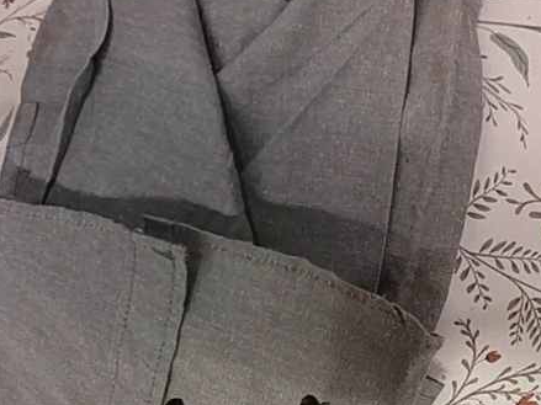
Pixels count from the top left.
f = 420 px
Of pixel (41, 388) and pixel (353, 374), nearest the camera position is pixel (353, 374).
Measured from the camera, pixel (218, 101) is 164 mm away.
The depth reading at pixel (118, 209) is 171 mm.
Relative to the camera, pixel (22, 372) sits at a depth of 180 mm.
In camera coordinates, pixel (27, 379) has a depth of 179 mm.
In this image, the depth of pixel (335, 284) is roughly 132 mm.
